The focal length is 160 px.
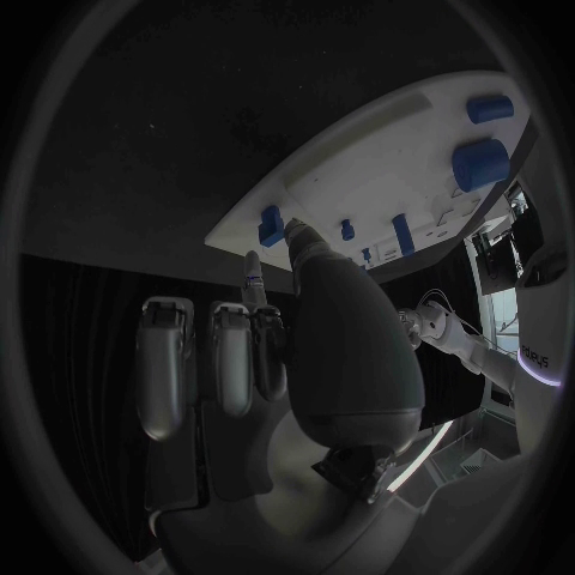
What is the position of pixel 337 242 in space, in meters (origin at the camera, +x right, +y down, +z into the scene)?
(0.080, -0.053, 0.231)

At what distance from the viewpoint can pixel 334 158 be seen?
8.7 cm

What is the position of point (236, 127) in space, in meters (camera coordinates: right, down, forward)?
(-0.030, -0.079, 0.078)

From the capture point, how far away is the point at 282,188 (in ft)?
0.407

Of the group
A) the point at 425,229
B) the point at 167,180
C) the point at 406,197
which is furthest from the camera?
the point at 425,229

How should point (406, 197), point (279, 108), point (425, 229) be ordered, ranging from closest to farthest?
1. point (279, 108)
2. point (406, 197)
3. point (425, 229)

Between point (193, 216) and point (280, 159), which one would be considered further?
point (193, 216)

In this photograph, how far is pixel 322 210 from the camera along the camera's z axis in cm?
13.4

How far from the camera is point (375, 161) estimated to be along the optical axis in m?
0.088

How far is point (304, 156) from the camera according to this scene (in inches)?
3.86

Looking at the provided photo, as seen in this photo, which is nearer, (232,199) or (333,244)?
(232,199)

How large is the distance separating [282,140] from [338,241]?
0.162 meters

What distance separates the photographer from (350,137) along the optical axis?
0.080 m

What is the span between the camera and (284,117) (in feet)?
0.258

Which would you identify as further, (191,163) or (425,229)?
(425,229)

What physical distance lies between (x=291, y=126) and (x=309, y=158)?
0.022 m

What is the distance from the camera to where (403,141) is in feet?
0.235

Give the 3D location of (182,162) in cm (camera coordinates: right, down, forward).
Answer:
(-7.2, -7.1, 8.7)

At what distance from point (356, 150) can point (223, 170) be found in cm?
9.5

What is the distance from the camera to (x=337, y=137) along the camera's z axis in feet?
0.278

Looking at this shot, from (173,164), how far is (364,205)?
16.3 cm

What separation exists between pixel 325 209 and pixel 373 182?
45 millimetres

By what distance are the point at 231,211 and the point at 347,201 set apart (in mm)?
107
